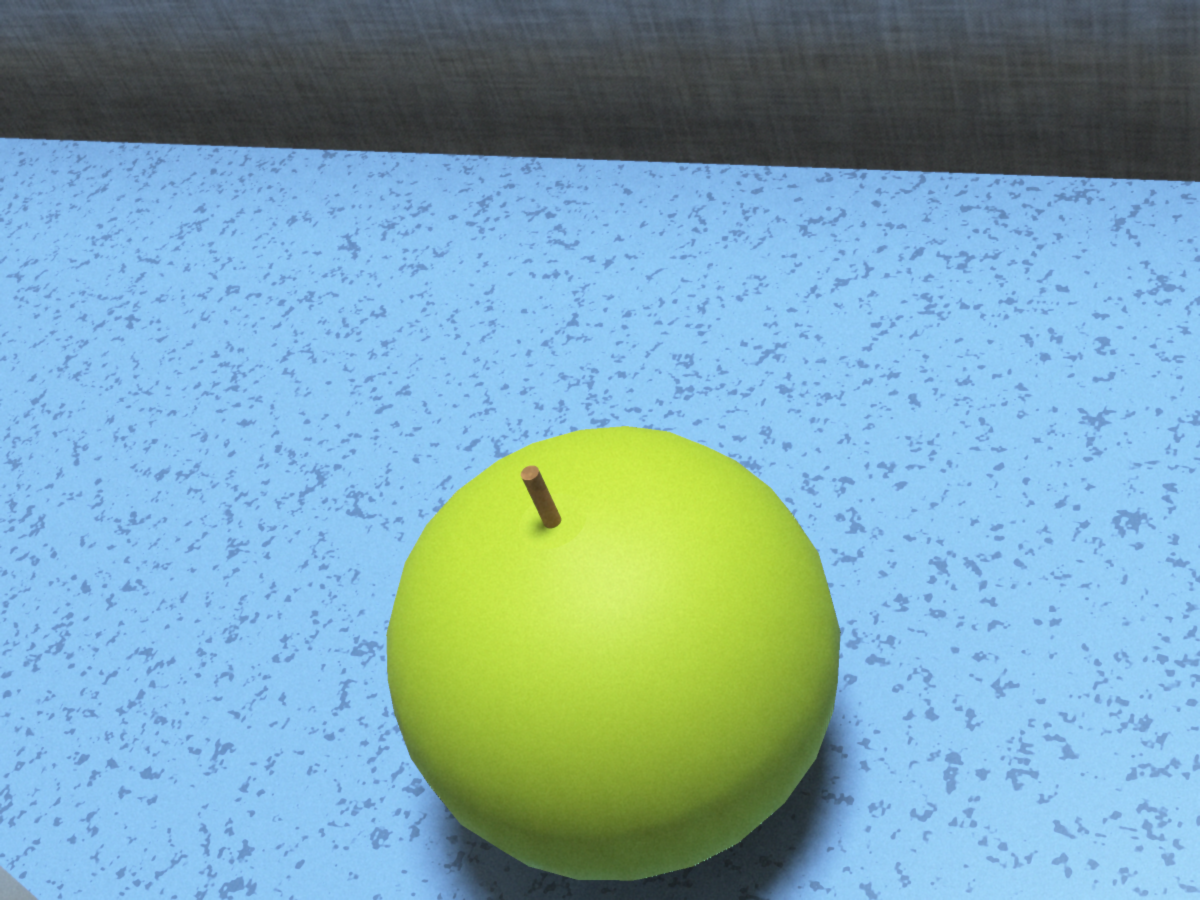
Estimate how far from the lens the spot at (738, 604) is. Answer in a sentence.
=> In this image, the depth of the spot at (738, 604) is roughly 21.8 cm.
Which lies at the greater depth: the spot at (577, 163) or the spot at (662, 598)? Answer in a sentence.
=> For the spot at (577, 163) versus the spot at (662, 598), the deeper object is the spot at (577, 163).
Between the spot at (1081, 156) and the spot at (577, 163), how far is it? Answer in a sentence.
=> The segment joining the spot at (577, 163) and the spot at (1081, 156) has a length of 11.2 cm.
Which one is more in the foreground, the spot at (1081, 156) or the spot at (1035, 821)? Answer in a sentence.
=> When the spot at (1081, 156) and the spot at (1035, 821) are compared by distance to the camera, the closer is the spot at (1035, 821).
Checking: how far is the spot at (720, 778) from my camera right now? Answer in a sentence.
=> From the viewpoint of this photo, the spot at (720, 778) is 21.8 cm away.
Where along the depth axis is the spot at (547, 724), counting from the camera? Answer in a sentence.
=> The camera is separated from the spot at (547, 724) by 21.4 cm.
